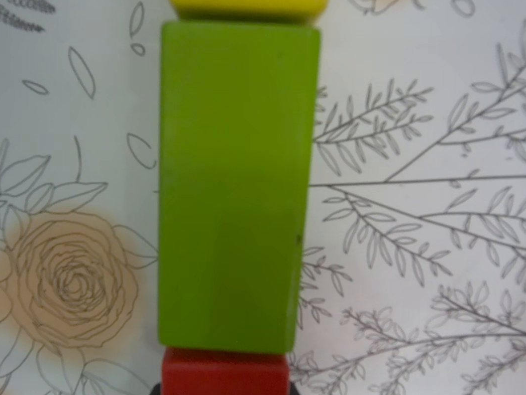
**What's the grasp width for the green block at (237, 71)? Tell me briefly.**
About 29 mm.

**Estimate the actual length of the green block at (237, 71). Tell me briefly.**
About 61 mm.

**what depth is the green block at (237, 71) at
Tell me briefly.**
62 mm.

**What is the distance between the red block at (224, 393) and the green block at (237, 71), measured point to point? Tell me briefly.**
Best guess: 64 mm.

